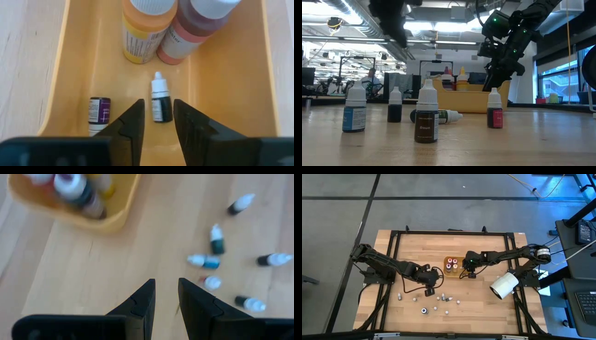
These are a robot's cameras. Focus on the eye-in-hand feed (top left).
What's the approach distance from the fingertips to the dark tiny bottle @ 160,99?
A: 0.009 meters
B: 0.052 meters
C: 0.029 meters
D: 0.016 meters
C: 0.029 meters

